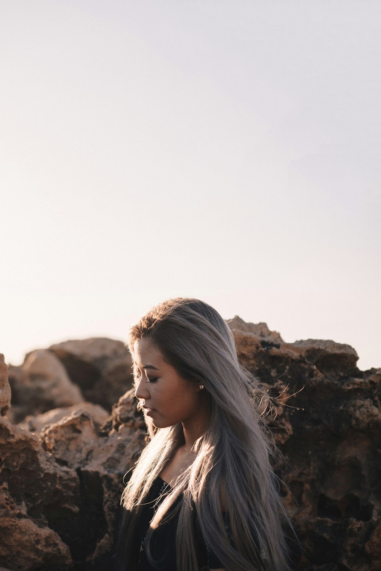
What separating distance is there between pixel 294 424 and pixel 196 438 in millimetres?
681

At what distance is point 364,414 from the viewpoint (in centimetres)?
306

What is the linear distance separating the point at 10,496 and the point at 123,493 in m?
0.62

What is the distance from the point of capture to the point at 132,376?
9.95 m

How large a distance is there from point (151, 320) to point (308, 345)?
3.64ft

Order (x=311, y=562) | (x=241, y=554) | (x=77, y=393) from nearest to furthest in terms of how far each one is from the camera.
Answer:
(x=241, y=554), (x=311, y=562), (x=77, y=393)

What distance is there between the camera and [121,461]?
3586 millimetres

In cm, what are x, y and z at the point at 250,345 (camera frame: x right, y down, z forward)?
(37, 37, 332)

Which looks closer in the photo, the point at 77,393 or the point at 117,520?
the point at 117,520

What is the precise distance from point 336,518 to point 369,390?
744 mm

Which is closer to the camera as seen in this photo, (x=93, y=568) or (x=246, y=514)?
(x=246, y=514)

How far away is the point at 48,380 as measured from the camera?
9711mm

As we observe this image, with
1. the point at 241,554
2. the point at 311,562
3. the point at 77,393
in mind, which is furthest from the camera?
the point at 77,393

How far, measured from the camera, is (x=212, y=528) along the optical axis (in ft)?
7.61

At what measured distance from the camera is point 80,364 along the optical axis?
10688mm

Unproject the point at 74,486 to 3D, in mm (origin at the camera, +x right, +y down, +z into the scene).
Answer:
(-697, 1209, 3240)

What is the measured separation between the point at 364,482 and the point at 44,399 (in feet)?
24.8

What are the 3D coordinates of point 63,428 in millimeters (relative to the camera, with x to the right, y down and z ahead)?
(-890, 998, 3766)

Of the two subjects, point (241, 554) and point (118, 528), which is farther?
point (118, 528)

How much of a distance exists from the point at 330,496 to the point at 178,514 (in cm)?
101

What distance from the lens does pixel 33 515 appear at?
3039 mm

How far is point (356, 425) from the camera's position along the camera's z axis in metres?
3.06

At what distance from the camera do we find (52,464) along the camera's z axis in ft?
10.5
